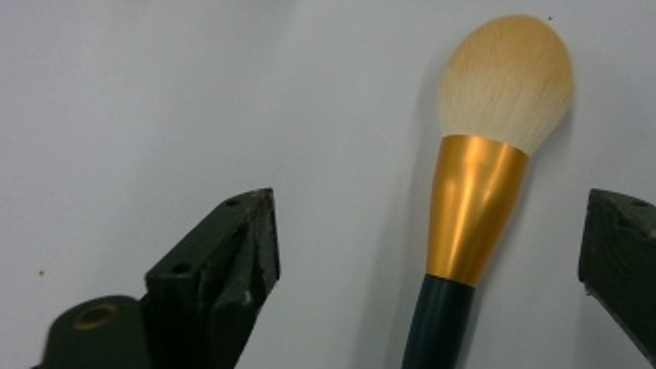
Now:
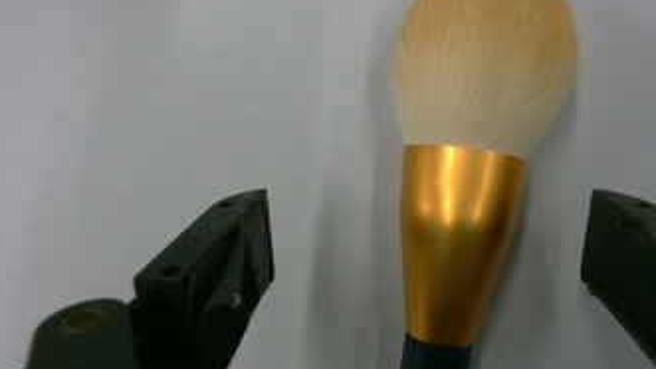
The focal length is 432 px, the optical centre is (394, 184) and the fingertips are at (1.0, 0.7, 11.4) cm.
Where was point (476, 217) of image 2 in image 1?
[489, 191]
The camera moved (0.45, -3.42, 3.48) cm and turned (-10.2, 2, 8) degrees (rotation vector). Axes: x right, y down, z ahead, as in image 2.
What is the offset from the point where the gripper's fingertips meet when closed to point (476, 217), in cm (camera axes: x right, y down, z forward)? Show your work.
Same point in image 1: (489, 191)
Lens distortion: small
Corrected for the turn = (489, 191) rotated by (10.2, -2, -8) degrees = (469, 101)
Disparity in y = 101 - 217 = -116 px
Pixels from centre = 101 - 184 = -83 px
Depth = (focal length · move down - pixels from centre · move ahead) / disparity = (432 · (-3.42) - (-83) · 3.48) / (-116) = (-1477.44 - (-288.84)) / (-116) = -1188.6 / (-116) = 10.2 cm
Right of the camera = (x - centre x) · depth / focal length = (476 - 394) · 10.2 / 432 = 1.9 cm
Down from the camera = (y - centre y) · depth / focal length = (217 - 184) · 10.2 / 432 = 0.8 cm
From the fingertips = (right, down, depth) - fingertips = (1.9, 0.8, 10.2) - (1.0, 0.7, 11.4) = (0.9, 0.1, -1.2) cm
Between the fingers? yes
